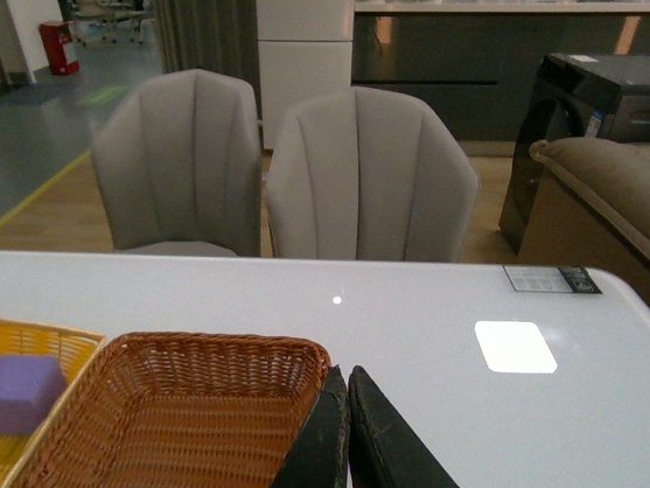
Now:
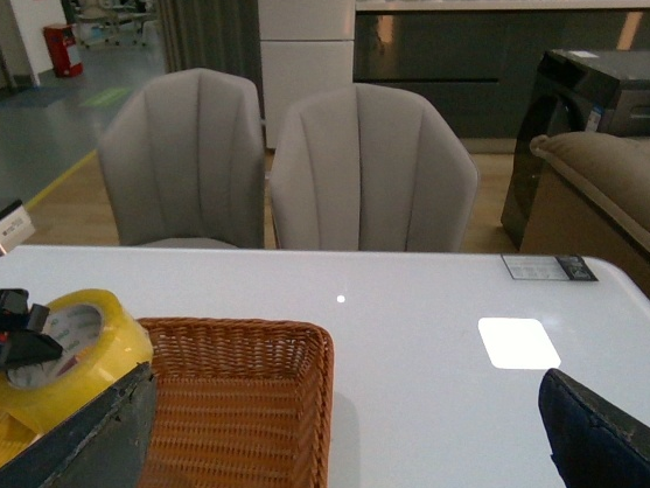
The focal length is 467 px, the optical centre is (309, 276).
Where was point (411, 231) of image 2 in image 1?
[410, 237]
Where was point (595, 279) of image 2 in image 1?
[599, 292]
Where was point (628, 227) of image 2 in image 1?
[629, 234]
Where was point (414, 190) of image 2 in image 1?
[414, 196]
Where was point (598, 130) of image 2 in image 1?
[598, 135]
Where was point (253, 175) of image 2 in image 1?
[250, 178]
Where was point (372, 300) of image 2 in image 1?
[371, 312]
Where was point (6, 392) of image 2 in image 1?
moved
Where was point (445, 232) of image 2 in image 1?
[444, 239]
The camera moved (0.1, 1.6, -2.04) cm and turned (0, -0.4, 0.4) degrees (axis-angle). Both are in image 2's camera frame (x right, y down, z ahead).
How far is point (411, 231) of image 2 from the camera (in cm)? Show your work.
Same point in image 1: (410, 237)
Lens distortion: small
Without the rotation = (410, 237) rotated by (0, 0.4, -0.4) degrees = (413, 236)
Shift in y = 236 - 231 = 5 px, too small to triangulate
Depth ≈ 110.0 cm
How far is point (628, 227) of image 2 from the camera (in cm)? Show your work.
Same point in image 1: (629, 234)
Lens distortion: small
Without the rotation = (629, 234) rotated by (0, 0.4, -0.4) degrees = (634, 232)
Shift in x = 634 - 628 = 6 px, too small to triangulate
Depth ≈ 114.0 cm
